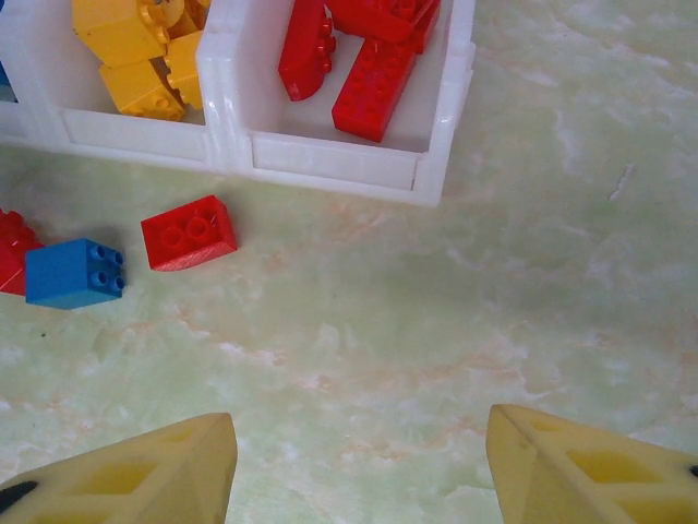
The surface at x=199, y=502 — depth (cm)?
7.4 centimetres
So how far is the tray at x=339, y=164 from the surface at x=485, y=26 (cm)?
15.4 centimetres
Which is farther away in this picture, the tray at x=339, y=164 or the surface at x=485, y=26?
The surface at x=485, y=26
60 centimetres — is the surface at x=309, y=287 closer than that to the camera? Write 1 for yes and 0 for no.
1
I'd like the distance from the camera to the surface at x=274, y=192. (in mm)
274 millimetres
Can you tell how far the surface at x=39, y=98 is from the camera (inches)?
9.6 inches
